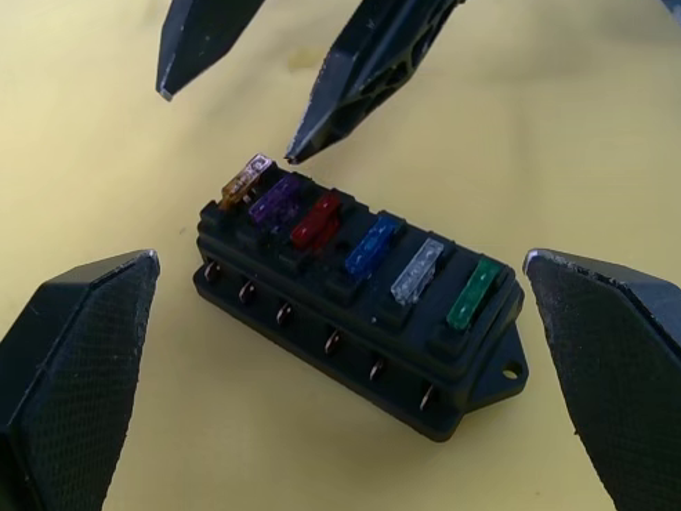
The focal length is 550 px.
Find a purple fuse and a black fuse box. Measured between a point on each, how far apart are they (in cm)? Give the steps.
Purple fuse: pixel (276, 207), depth ≈ 17.3 cm
Black fuse box: pixel (430, 370), depth ≈ 14.4 cm
Difference in the image plane ≈ 6.0 cm
Depth difference = 17.3 − 14.4 = 2.9 cm
Distance = √(difference in the image plane² + depth difference²) = √(6.0² + 2.9²) = 6.7 cm
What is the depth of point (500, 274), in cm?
14.5
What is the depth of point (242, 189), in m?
0.179
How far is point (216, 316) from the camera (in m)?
0.193
